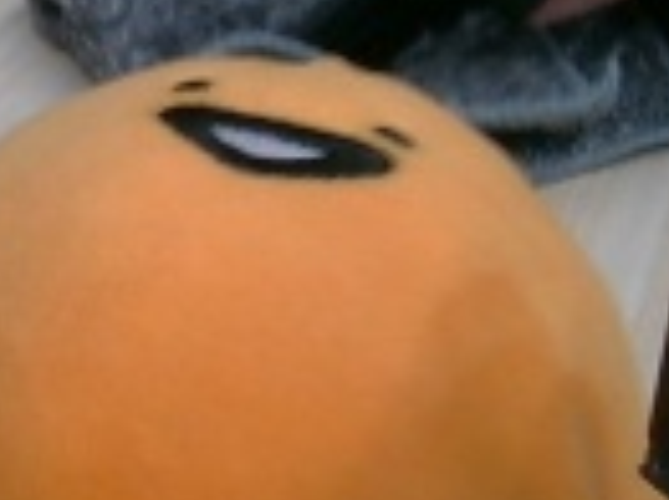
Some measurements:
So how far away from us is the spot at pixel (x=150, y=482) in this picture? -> 8.6 cm
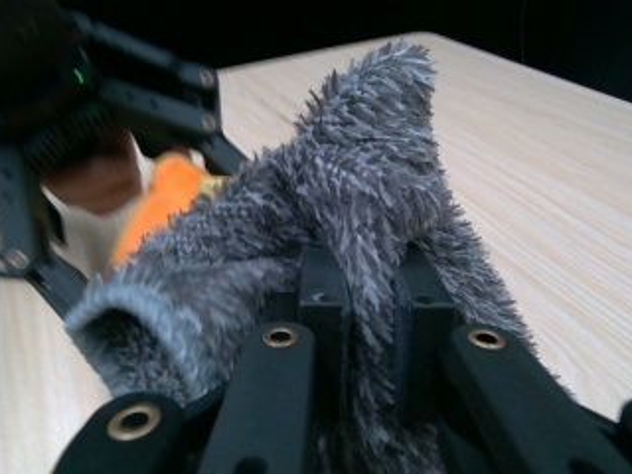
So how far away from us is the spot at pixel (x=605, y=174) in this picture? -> 34.6 cm
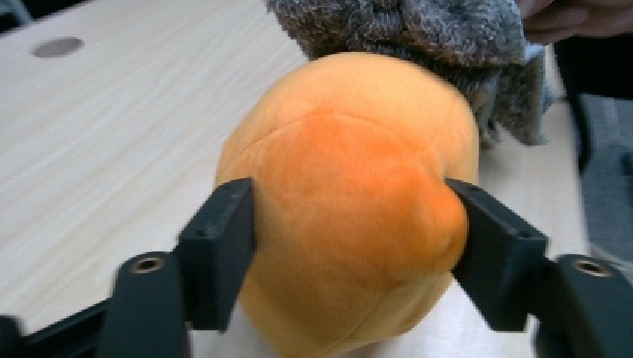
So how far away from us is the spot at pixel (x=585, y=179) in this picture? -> 110.9 cm
